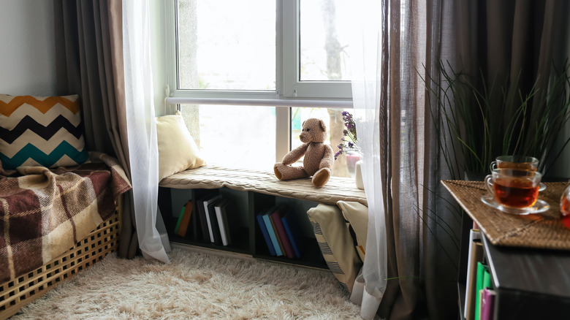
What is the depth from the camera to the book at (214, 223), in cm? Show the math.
Edge pixels: (215, 196), (215, 244)
Physical span across the line of sight ≈ 25.9 cm
Span in pixels = 244 - 196 = 48 px
Focal length ≈ 430 px
Depth = focal length * physical span / span in pixels = 430 * 25.9 / 48 = 232.0 cm
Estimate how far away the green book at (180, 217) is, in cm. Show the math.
Edge pixels: (184, 204), (175, 233)
Physical span across the line of sight ≈ 17.1 cm
Span in pixels = sqrt((184 - 175)^2 + (233 - 204)^2) = 30 px
Depth = focal length * physical span / span in pixels = 430 * 17.1 / 30 = 245.1 cm
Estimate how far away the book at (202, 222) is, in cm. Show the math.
Edge pixels: (200, 198), (205, 241)
Physical span across the line of sight ≈ 23.8 cm
Span in pixels = sqrt((205 - 200)^2 + (241 - 198)^2) = 43 px
Depth = focal length * physical span / span in pixels = 430 * 23.8 / 43 = 238.0 cm
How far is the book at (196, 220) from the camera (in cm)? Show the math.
Edge pixels: (194, 199), (197, 240)
Physical span across the line of sight ≈ 22.6 cm
Span in pixels = sqrt((197 - 194)^2 + (240 - 199)^2) = 41 px
Depth = focal length * physical span / span in pixels = 430 * 22.6 / 41 = 237.0 cm
